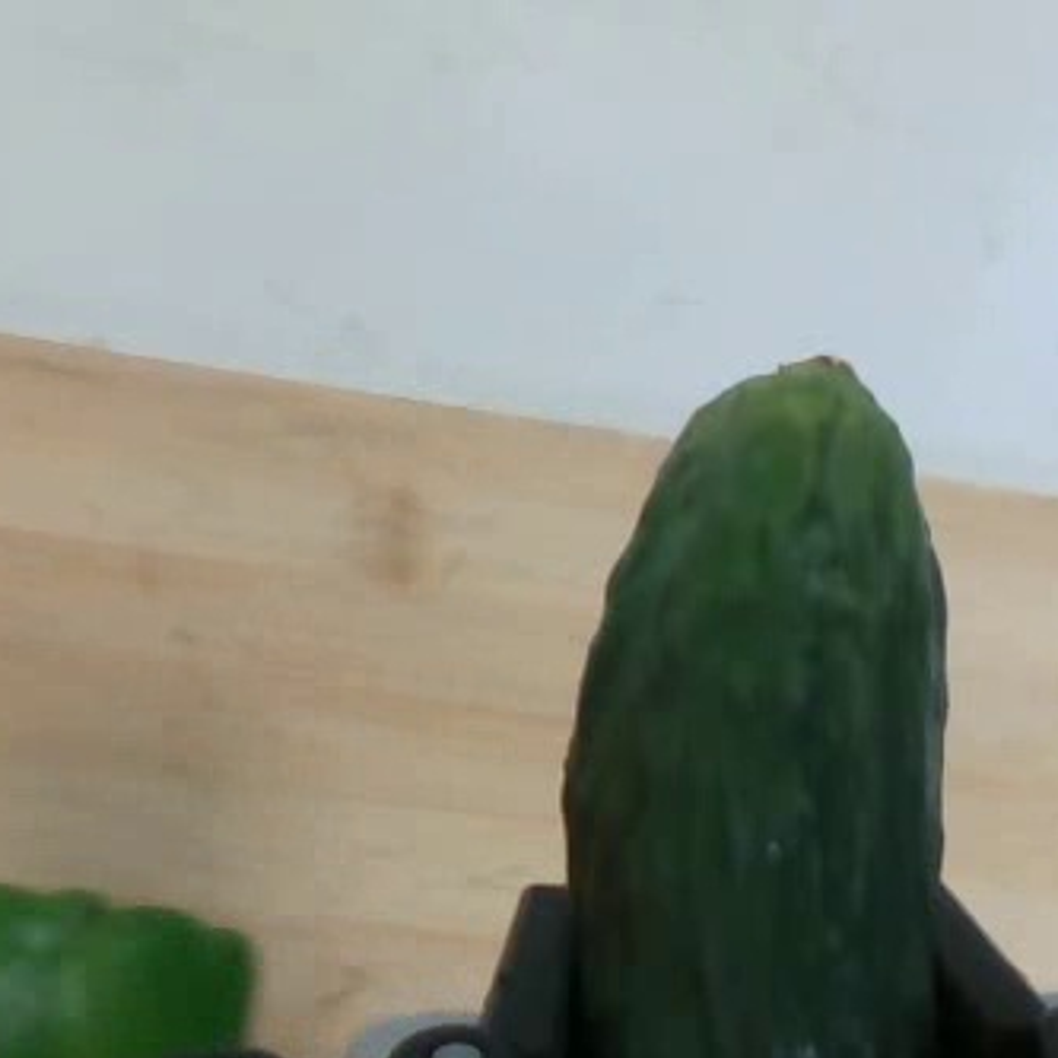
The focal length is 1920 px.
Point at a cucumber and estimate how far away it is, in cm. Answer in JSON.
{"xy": [757, 738], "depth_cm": 15.8}
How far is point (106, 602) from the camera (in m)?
0.363
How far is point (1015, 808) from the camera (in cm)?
38.2
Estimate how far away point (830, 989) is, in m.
0.154
